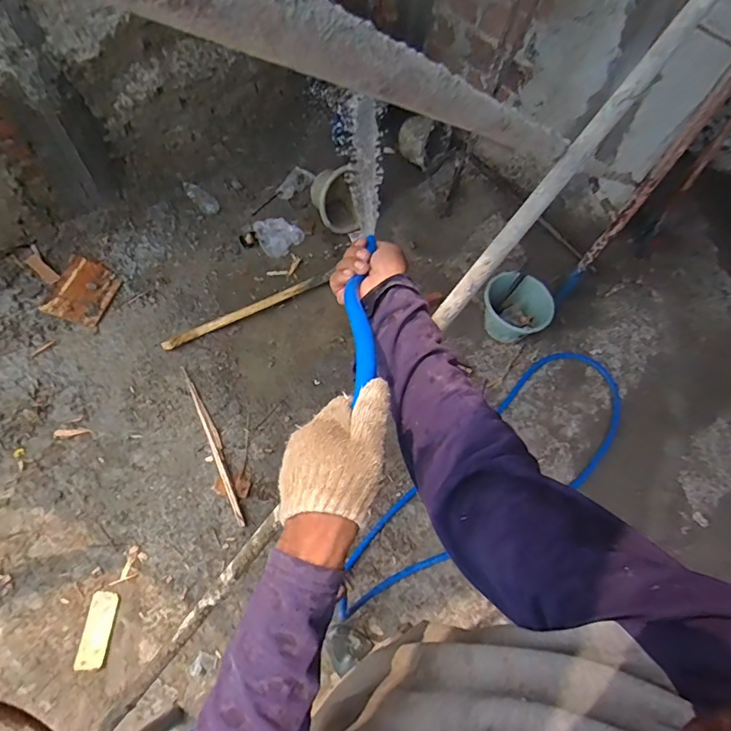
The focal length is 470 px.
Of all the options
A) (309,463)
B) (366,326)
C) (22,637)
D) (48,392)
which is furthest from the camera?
(48,392)

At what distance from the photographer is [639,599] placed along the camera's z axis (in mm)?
266

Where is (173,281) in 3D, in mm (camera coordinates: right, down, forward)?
(-733, -320, 1776)

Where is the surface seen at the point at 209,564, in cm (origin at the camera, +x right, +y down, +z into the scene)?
(-44.6, 57.0, 133.2)

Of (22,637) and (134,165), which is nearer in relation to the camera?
(22,637)

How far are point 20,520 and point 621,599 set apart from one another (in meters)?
1.605

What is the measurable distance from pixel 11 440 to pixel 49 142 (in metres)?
0.988

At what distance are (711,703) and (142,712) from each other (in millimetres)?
1376

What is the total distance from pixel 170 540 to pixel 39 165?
4.337ft

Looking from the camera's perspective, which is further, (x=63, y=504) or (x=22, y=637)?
(x=63, y=504)

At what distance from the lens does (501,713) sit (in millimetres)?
275

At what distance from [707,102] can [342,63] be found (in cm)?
144.1

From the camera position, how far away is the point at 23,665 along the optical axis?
1.189 m

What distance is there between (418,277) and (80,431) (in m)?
1.320

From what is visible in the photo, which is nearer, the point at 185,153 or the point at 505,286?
the point at 505,286

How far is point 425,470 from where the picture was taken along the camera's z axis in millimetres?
420

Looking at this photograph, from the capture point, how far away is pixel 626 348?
5.846ft

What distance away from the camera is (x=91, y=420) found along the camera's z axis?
1.495m

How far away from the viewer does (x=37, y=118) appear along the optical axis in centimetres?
148.8

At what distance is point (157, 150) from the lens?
1856 millimetres

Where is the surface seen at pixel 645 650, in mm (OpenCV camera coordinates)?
(146, 149, 243)

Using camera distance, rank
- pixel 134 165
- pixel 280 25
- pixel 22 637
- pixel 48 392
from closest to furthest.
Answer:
pixel 280 25 < pixel 22 637 < pixel 48 392 < pixel 134 165

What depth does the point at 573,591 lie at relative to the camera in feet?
0.954
